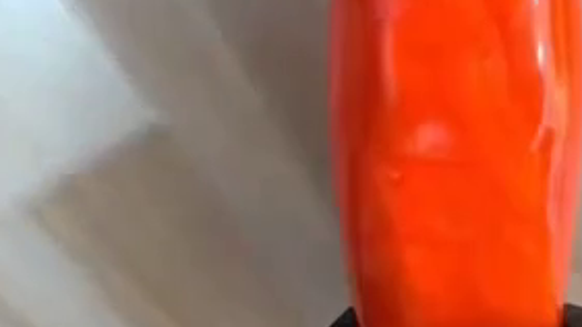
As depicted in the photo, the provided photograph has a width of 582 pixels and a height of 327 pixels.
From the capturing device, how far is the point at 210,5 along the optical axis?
0.338 ft

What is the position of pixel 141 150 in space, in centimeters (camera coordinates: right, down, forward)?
(-2.4, -0.2, 11.5)

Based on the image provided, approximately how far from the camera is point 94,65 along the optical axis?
11.0 centimetres

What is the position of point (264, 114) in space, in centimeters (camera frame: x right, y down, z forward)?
(-0.4, -0.8, 10.9)

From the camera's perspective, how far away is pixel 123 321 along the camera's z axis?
13.2 centimetres

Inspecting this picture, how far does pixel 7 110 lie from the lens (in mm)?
115

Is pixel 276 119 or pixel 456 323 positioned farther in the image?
pixel 276 119

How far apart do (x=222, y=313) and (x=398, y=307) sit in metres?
0.061

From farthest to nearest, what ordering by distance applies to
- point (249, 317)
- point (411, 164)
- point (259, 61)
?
point (249, 317) → point (259, 61) → point (411, 164)

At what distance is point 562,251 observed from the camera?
7.4 cm

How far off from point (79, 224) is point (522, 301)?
8.1 cm

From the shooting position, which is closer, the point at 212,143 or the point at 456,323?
the point at 456,323

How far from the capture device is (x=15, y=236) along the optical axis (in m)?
0.126

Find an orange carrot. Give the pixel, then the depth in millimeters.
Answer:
(450, 112), 70 millimeters

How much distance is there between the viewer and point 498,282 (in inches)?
2.82

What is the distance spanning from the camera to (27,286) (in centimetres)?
13.1

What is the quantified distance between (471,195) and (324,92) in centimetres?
4.0
